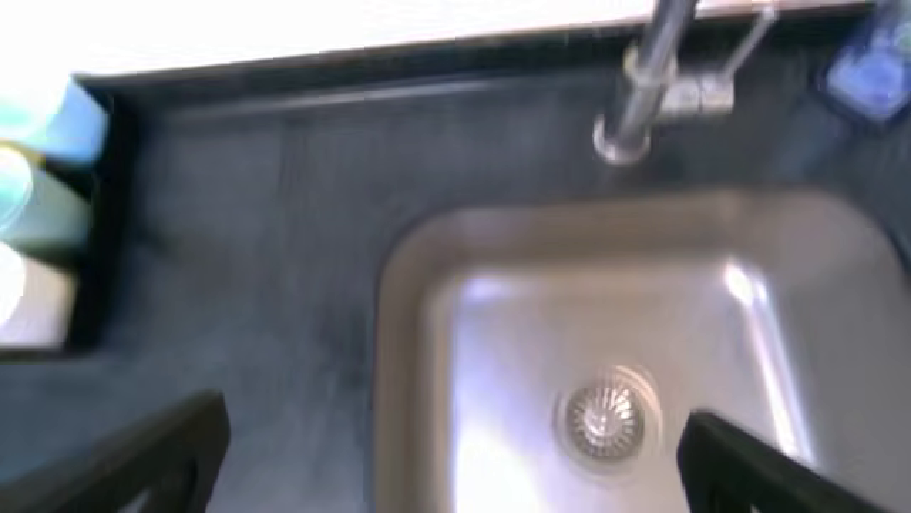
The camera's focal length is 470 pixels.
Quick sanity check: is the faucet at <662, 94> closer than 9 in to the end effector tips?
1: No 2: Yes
1
